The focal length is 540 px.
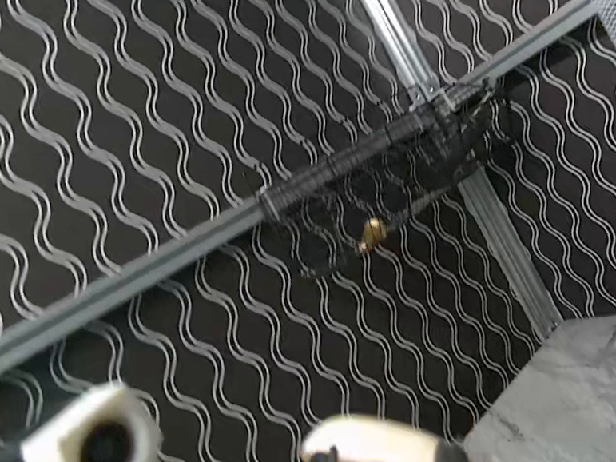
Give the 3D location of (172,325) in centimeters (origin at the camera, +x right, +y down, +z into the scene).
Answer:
(-14.9, 9.8, 65.9)

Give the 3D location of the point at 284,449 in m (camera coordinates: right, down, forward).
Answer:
(-0.023, 0.244, 0.688)

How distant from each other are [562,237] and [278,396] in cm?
49.0

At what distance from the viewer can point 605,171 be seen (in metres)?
0.71

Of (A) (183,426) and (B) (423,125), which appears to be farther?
(B) (423,125)

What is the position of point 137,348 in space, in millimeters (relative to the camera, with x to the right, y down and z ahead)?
(-182, 117, 640)

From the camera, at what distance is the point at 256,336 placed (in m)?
0.70

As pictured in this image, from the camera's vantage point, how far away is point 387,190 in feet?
2.70

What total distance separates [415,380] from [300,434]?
187mm

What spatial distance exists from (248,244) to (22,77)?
0.31 m

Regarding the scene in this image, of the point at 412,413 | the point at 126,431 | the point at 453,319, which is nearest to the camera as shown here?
the point at 126,431

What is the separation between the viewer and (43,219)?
0.62 meters

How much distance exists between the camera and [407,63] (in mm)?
877

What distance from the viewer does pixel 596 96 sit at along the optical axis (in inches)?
26.38

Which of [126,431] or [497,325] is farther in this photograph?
[497,325]

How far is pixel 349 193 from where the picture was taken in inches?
31.15

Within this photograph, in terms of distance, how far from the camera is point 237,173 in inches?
28.56

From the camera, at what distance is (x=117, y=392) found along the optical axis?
8.24 inches

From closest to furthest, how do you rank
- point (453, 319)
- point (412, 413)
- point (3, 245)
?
point (3, 245) → point (412, 413) → point (453, 319)

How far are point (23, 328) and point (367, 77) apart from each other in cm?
56.5

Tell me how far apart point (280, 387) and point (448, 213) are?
377mm

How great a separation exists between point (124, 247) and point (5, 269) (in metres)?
0.11

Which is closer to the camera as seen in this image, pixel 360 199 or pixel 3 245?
pixel 3 245
